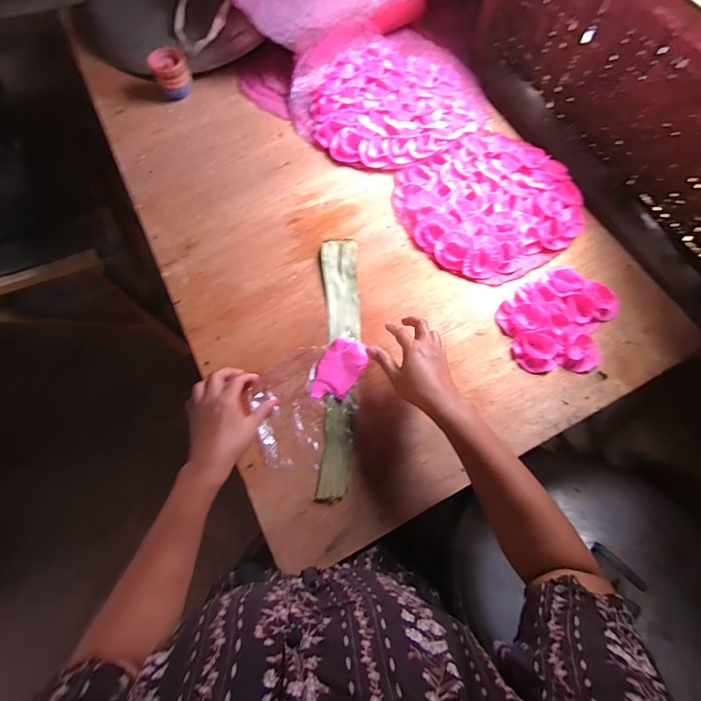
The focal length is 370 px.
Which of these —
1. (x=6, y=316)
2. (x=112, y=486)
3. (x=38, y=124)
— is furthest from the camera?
(x=112, y=486)

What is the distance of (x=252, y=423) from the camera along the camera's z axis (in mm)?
493

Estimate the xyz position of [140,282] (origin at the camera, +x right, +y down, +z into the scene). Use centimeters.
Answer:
(-73.8, -23.8, 129.2)

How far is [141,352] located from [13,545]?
75.0 centimetres

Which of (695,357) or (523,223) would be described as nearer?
(523,223)

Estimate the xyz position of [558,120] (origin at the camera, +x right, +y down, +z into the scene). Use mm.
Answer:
(469, -519, 828)

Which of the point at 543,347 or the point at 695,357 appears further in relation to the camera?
the point at 695,357

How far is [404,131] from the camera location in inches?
27.74

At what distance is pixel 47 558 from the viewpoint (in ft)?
4.120

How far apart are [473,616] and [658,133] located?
2.970 feet

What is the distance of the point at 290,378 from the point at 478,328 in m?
0.314

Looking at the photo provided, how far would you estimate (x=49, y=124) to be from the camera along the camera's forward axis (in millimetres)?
906

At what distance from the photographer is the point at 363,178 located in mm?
697

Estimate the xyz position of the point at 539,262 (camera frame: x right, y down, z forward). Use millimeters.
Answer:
(331, -154, 642)

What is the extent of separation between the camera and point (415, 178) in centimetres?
68.0

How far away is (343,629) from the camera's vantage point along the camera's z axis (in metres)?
0.295

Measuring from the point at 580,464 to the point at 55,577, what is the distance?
165.2cm

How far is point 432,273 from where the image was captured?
628mm

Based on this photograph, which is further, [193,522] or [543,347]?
[543,347]

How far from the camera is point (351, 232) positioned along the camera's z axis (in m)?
0.649

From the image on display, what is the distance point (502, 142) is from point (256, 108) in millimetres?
493

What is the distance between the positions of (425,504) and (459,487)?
51 millimetres

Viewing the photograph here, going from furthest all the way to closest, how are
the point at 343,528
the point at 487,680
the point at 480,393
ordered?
the point at 480,393
the point at 343,528
the point at 487,680
